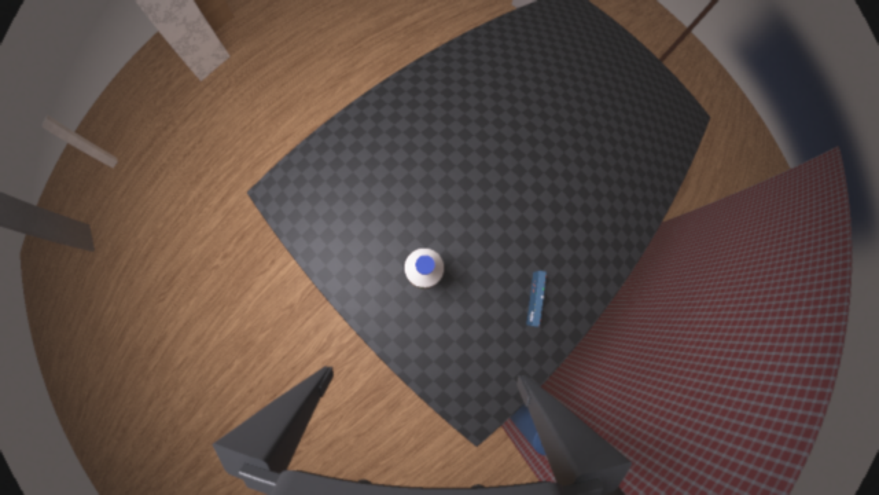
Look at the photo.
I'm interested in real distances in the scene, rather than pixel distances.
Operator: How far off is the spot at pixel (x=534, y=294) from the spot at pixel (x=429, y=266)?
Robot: ~249 mm
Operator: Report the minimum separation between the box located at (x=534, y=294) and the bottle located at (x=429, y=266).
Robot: ~193 mm
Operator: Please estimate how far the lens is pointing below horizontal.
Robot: ~79 degrees
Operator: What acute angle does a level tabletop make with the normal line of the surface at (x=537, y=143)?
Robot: ~90 degrees
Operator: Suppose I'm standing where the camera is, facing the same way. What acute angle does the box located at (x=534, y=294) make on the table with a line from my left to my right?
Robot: ~81 degrees
